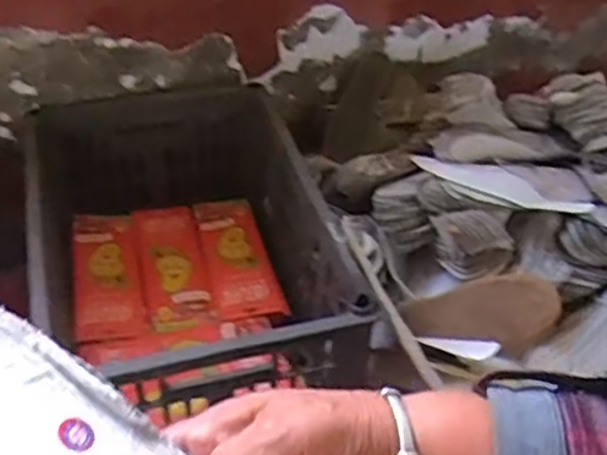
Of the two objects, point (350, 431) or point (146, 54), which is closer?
point (350, 431)

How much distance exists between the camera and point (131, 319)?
99.3 centimetres

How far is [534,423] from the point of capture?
31.6 cm

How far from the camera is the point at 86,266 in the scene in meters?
1.046

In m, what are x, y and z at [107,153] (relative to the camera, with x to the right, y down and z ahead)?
(-0.301, -0.113, 1.118)

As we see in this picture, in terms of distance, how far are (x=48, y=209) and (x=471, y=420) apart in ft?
2.900

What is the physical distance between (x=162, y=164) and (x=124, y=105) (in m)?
0.115

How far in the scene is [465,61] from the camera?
1.437m

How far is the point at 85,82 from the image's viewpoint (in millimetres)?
1062

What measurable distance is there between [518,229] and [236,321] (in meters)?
0.390

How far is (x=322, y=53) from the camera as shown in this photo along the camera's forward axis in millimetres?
1233

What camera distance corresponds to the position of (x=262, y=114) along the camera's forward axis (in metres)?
1.084

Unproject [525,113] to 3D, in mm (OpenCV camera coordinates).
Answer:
(294, -152, 987)

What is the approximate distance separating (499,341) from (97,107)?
0.652 m

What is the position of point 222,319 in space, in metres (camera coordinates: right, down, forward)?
(-0.111, 0.126, 1.000)

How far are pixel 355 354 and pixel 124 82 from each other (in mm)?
545

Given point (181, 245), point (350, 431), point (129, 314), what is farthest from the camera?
point (181, 245)

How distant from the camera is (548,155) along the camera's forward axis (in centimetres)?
98.3

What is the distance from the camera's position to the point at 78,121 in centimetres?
103.4

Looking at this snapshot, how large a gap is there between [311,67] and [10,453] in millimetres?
1006

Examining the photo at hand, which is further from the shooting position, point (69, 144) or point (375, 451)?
point (69, 144)

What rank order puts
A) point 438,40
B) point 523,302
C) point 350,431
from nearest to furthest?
point 350,431, point 523,302, point 438,40

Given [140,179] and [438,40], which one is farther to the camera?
[438,40]
